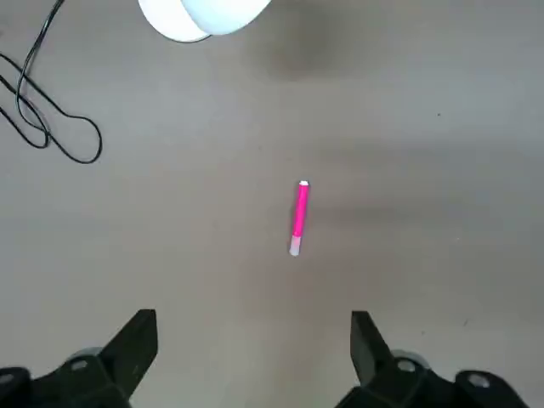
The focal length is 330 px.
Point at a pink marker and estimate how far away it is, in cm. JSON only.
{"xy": [301, 206], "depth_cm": 56.8}
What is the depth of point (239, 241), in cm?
59.2
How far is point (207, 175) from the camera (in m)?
0.56
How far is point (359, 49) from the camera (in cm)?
51.8
